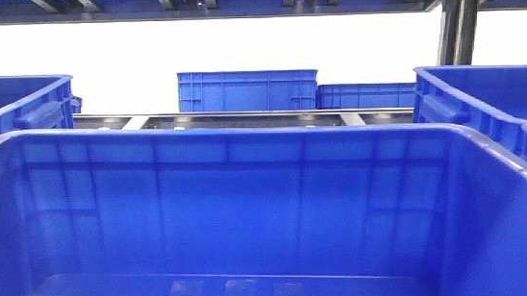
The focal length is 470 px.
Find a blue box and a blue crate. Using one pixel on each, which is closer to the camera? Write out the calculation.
Blue box: pixel (17, 103), depth ≈ 58.5 cm
Blue crate: pixel (259, 90), depth ≈ 147.3 cm
Compare the depths: 58.5 < 147.3
Closer: blue box
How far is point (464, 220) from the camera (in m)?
0.403
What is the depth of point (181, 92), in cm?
149.2
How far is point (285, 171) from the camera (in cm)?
44.8
